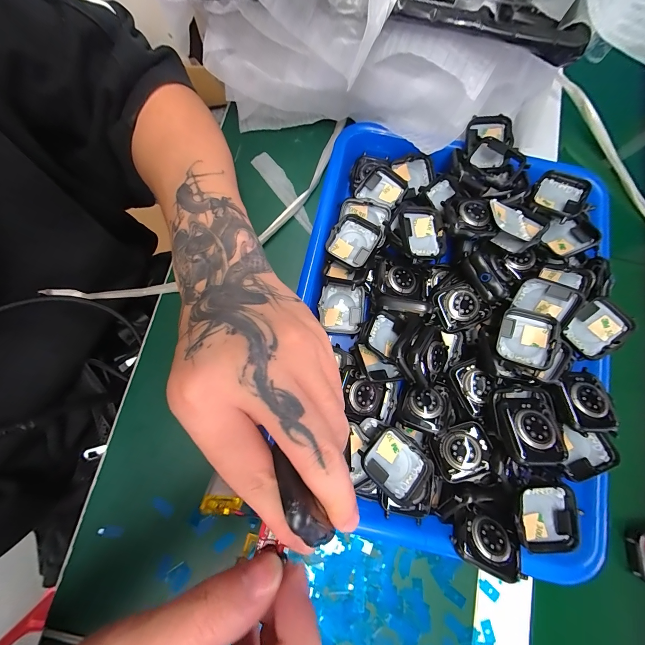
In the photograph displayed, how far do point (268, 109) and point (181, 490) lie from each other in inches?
13.73

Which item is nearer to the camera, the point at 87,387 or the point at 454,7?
the point at 454,7

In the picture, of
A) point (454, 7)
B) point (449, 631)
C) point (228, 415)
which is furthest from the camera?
point (449, 631)

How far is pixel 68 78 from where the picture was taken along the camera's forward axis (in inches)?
7.68

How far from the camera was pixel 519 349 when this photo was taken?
21.8 centimetres

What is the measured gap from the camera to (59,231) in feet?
0.804

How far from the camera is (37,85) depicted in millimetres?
188

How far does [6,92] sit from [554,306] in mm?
398

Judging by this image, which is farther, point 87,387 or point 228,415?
point 87,387

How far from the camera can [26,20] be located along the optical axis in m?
0.173

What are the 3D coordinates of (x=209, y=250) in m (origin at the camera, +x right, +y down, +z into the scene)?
(-0.064, -0.041, 0.167)

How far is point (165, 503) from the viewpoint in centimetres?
22.5

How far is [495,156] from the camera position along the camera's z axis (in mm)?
259

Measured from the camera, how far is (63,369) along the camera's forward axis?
266 millimetres

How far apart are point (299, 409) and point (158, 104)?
249 millimetres

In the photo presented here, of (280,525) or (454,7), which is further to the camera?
(454,7)

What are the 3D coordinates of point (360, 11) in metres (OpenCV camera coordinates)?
(0.025, -0.204, 0.192)

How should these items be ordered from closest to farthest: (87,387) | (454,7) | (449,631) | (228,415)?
(228,415) < (454,7) < (449,631) < (87,387)

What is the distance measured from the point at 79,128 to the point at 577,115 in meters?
0.462

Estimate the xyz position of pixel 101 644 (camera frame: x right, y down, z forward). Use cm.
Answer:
(-8.0, 11.6, 10.6)

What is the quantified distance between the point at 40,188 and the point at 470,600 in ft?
1.457

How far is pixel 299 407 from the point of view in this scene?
111mm

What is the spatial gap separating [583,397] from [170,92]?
0.381 m
